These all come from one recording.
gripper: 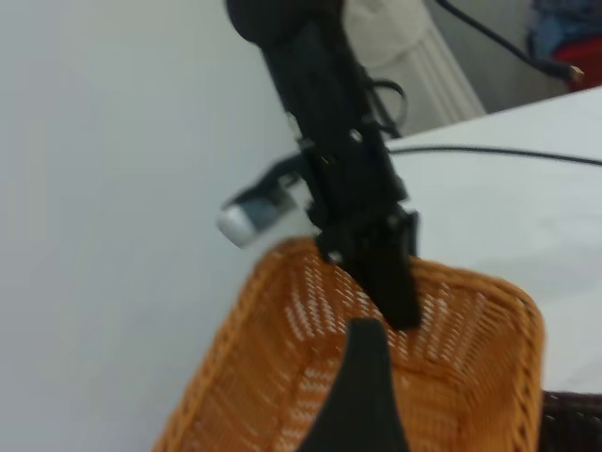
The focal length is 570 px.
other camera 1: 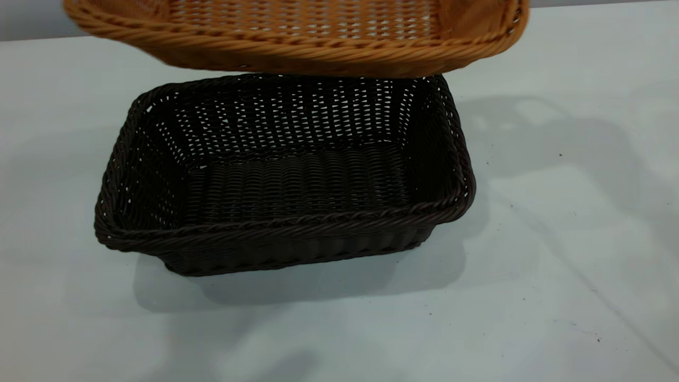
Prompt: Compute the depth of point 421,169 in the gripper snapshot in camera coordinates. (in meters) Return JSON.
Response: {"result_m": 0.863}

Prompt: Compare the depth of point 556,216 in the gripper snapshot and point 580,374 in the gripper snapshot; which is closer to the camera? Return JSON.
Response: {"result": "point 580,374 in the gripper snapshot"}

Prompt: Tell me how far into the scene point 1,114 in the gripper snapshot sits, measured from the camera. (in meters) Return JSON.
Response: {"result_m": 0.573}

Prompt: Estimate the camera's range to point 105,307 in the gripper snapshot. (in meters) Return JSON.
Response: {"result_m": 0.658}

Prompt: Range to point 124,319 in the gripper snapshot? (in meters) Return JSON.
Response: {"result_m": 0.677}

